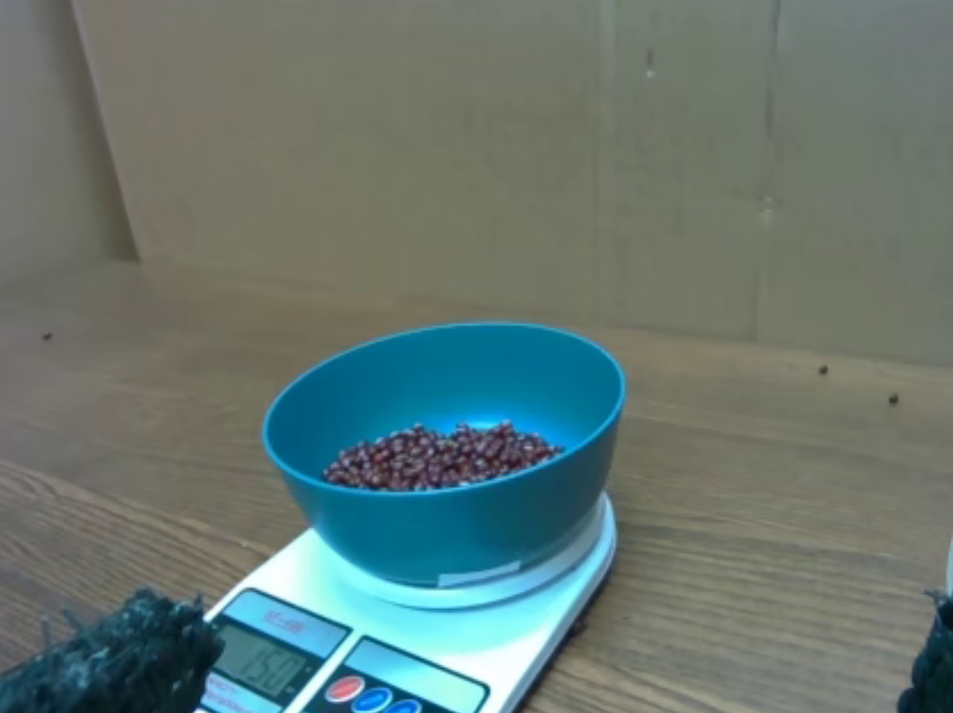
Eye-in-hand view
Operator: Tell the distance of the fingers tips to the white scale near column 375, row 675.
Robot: approximately 244 mm
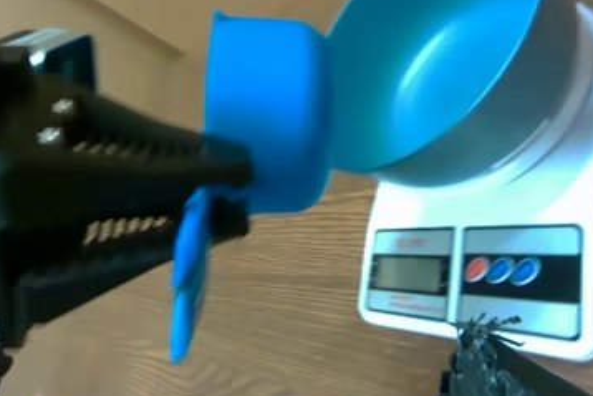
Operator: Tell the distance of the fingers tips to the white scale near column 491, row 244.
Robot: approximately 249 mm
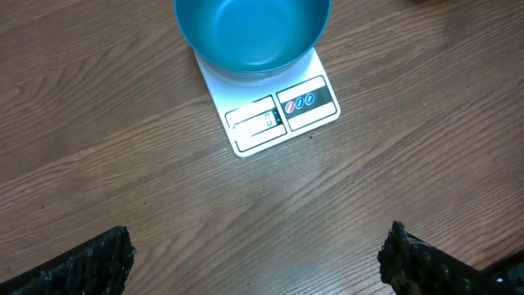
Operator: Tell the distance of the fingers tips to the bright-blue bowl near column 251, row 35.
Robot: approximately 305 mm
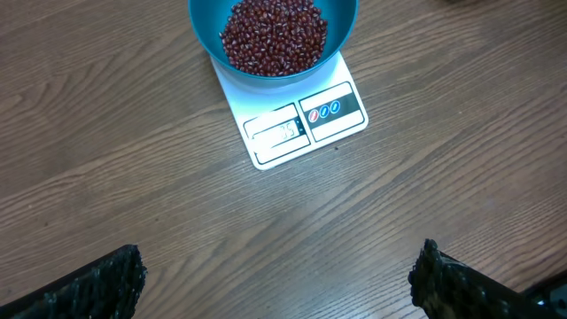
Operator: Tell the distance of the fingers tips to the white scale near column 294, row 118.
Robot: approximately 271 mm
